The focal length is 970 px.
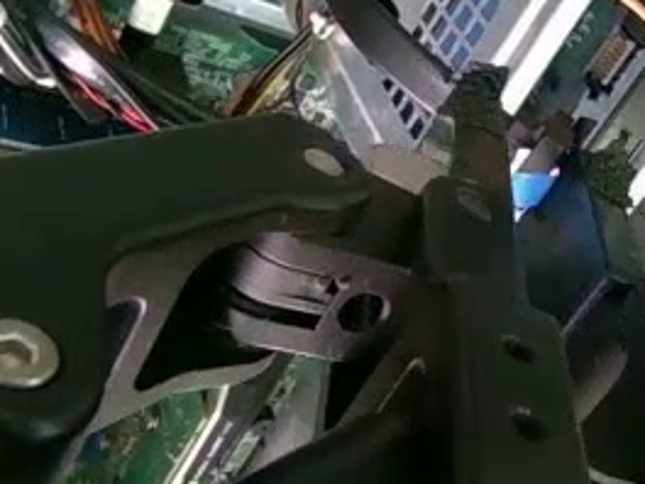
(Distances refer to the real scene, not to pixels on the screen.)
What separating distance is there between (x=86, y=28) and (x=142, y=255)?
184 mm

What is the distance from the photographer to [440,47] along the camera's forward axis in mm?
215

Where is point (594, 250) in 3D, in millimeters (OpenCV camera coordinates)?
(38, 1, 133)

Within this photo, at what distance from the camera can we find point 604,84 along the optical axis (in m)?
0.186

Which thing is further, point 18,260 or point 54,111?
point 54,111

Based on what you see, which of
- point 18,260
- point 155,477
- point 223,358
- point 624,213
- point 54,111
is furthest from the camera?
point 155,477

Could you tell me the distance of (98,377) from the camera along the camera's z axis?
7.4 centimetres

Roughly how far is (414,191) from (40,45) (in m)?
0.145

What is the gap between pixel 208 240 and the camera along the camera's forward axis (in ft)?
0.312

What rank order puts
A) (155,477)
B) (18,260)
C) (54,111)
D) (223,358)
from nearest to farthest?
(18,260)
(223,358)
(54,111)
(155,477)

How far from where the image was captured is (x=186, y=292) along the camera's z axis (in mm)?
106

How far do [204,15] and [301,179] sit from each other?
0.224 m

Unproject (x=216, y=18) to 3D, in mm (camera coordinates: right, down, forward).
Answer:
(-33, -72, 319)

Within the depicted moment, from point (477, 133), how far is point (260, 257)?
0.156ft

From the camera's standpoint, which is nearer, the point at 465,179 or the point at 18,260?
the point at 18,260

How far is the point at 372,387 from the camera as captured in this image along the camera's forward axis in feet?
0.346

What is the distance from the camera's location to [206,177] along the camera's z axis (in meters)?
0.099

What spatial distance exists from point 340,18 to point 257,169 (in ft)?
0.210

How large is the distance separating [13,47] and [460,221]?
0.485ft

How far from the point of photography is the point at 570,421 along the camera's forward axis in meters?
0.083

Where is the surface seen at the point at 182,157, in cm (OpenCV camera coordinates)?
(-1.4, -0.9, 10.0)

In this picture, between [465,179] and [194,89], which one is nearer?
[465,179]

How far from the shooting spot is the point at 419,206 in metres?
0.120
